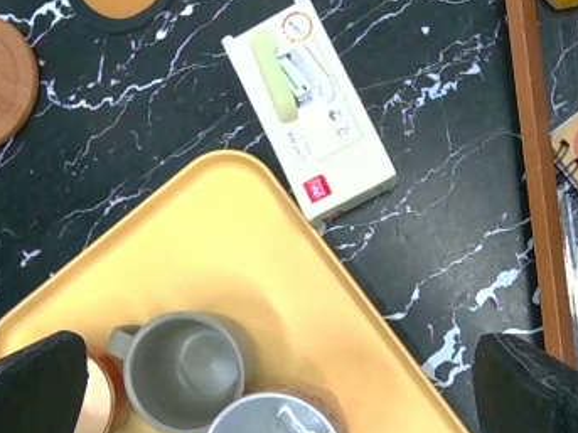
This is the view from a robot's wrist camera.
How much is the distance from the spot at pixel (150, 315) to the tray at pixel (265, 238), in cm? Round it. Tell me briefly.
About 9 cm.
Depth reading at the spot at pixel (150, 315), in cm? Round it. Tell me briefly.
40 cm or so.
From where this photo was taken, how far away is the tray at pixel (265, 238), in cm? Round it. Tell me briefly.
Maybe 40 cm.
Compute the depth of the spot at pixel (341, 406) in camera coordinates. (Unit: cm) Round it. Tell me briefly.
Around 38 cm.
